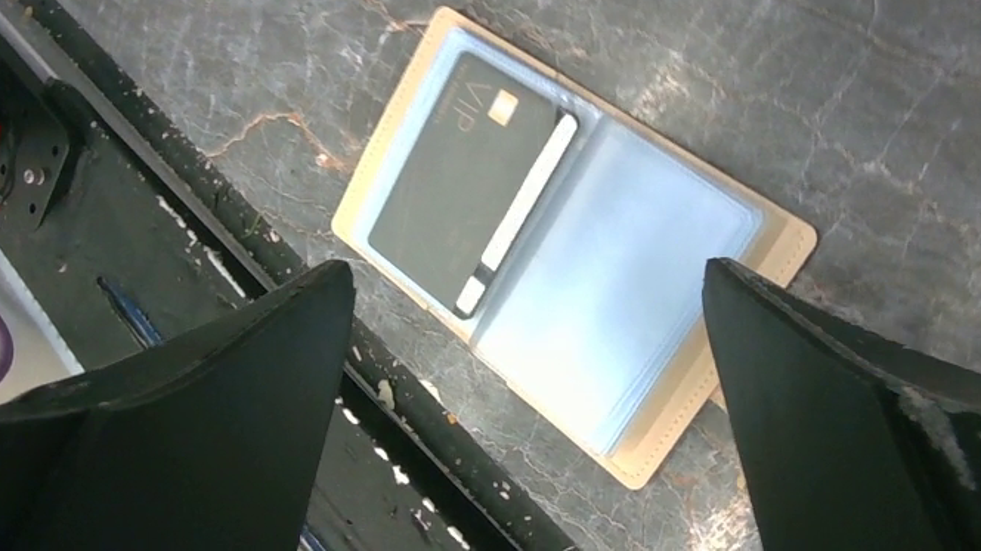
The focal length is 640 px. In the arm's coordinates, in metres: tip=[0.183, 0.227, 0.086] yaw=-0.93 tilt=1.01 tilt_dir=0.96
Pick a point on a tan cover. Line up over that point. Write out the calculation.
Tan cover: pixel (782, 247)
Spot straight below the gripper: (619, 259)
Offset right in the image ≈ 0.049 m
Offset up in the image ≈ 0.004 m
Image right, in the arm's axes = (cos(yaw), sin(yaw)) = (cos(-0.93), sin(-0.93)) = (0.598, -0.802)
Image up, in the arm's axes = (-sin(yaw), cos(yaw)) = (0.802, 0.598)
Move = offset right × image right + offset up × image up = 0.049 × (0.598, -0.802) + 0.004 × (0.802, 0.598) = (0.033, -0.037) m
New position = tip + move = (0.183, 0.227) + (0.033, -0.037) = (0.216, 0.190) m
Length of the move = √(0.033² + (-0.037)²) = 0.050 m
Lined up before the move (within 0.02 m)? 0.050 ≥ 0.02, so no
